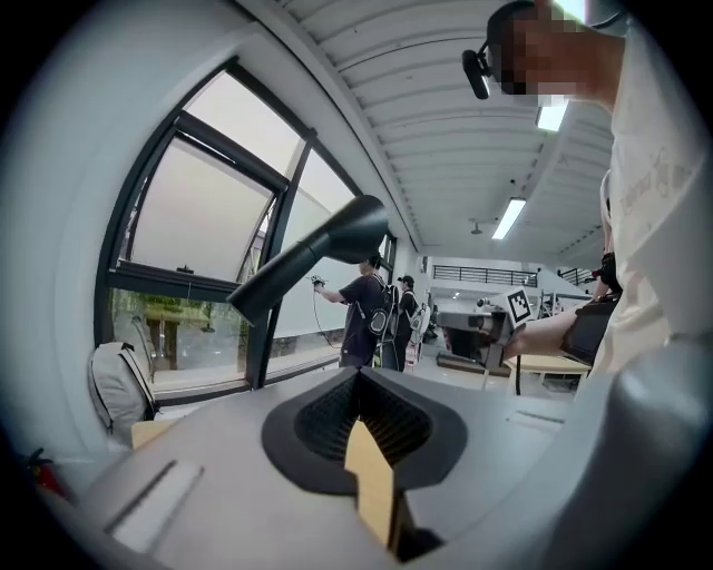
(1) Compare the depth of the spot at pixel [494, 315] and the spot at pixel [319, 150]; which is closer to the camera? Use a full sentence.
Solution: Of the spot at pixel [494, 315] and the spot at pixel [319, 150], nearest the camera position is the spot at pixel [494, 315].
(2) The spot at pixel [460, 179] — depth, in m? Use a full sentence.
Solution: Relative to the camera, the spot at pixel [460, 179] sits at a depth of 1.86 meters.
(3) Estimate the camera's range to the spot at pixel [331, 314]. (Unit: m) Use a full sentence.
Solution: The spot at pixel [331, 314] is at a depth of 1.89 meters.
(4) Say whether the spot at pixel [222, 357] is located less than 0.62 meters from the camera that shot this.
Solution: no
